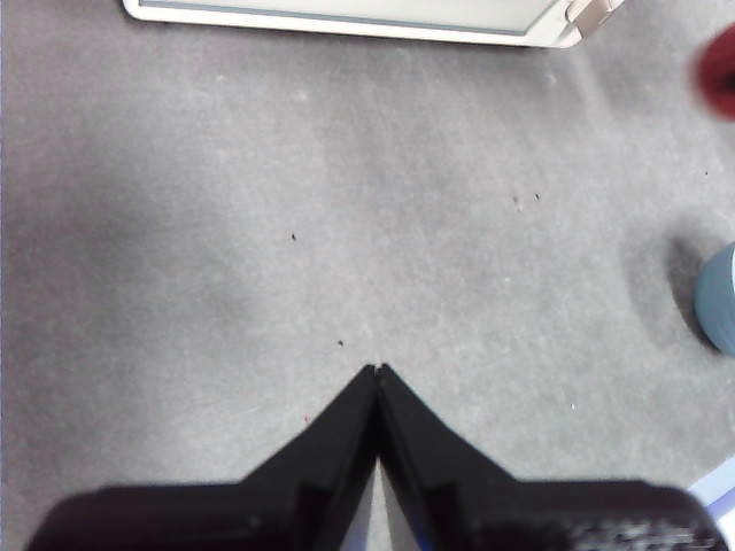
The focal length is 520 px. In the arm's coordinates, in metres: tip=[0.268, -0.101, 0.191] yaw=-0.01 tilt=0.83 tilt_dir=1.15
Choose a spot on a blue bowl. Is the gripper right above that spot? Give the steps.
Blue bowl: pixel (716, 286)
Spot straight below the gripper: (243, 452)
Error right in the image ≈ 0.374 m
Error up in the image ≈ 0.138 m
Image right, in the arm's axes = (cos(yaw), sin(yaw)) = (cos(-0.01), sin(-0.01)) = (1.000, -0.010)
Image up, in the arm's axes = (-sin(yaw), cos(yaw)) = (0.010, 1.000)
Move = error right × image right + error up × image up = 0.374 × (1.000, -0.010) + 0.138 × (0.010, 1.000) = (0.375, 0.134) m
Goal = tip + move = (0.268, -0.101) + (0.375, 0.134) = (0.643, 0.033) m
Distance to move = √(0.375² + 0.134²) = 0.398 m
Lined up (within 0.02 m)? 0.398 ≥ 0.02, so no
